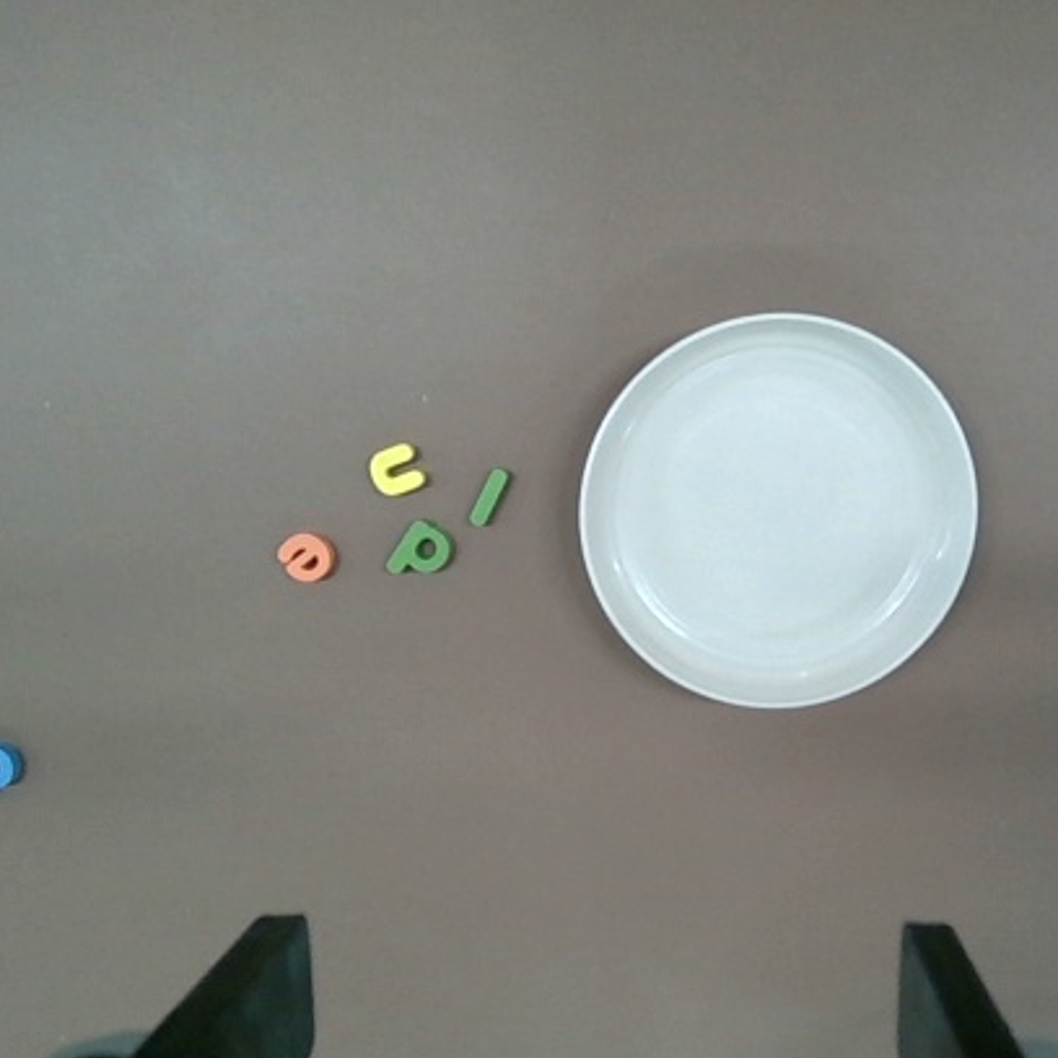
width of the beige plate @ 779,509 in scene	19.9 centimetres.
